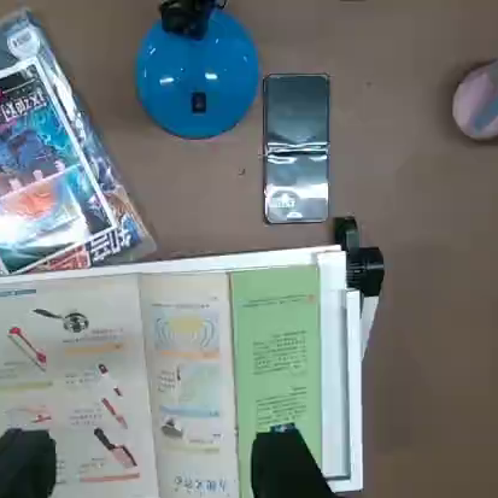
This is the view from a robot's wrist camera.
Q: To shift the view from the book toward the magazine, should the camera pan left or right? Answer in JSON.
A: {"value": "left"}
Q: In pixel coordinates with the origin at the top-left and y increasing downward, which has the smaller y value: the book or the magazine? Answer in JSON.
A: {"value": "the magazine"}
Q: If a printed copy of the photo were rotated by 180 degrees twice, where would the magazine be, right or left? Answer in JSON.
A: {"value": "left"}
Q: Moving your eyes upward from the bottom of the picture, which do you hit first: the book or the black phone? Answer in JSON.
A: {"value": "the book"}
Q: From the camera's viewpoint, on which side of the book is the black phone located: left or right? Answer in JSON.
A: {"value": "right"}
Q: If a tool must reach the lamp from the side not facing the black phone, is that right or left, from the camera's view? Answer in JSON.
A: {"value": "left"}
